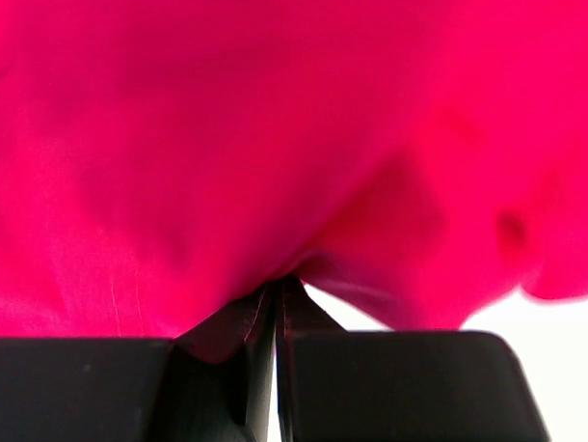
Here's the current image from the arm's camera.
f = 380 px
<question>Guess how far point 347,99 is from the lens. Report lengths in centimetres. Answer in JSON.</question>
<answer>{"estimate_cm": 11.5}</answer>
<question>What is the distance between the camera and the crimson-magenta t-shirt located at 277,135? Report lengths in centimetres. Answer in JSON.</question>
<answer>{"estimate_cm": 11.9}</answer>
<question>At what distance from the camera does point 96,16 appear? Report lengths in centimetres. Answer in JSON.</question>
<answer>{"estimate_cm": 10.5}</answer>
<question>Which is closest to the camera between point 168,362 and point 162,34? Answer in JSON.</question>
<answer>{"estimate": "point 168,362"}</answer>
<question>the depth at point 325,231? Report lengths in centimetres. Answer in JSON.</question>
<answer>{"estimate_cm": 13.6}</answer>
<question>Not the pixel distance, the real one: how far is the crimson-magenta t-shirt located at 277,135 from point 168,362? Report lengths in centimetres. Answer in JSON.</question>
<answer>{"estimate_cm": 9.5}</answer>
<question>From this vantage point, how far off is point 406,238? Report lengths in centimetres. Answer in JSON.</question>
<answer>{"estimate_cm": 13.6}</answer>
